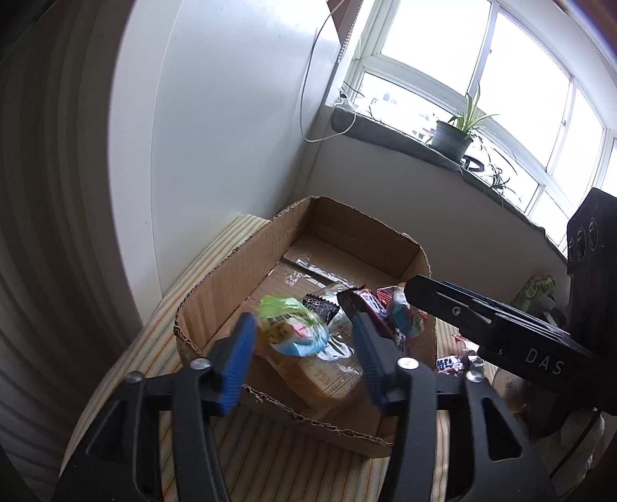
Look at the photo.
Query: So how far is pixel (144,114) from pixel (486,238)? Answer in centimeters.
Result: ~94.4 cm
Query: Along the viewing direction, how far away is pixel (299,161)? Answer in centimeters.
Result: Roughly 65.3 cm.
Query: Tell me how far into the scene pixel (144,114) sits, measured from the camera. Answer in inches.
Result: It's 3.6 in away.
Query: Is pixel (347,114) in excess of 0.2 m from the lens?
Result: Yes.
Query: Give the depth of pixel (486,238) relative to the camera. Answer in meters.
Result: Approximately 0.670 m.
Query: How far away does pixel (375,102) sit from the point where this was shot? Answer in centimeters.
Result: Maybe 113.4 cm.
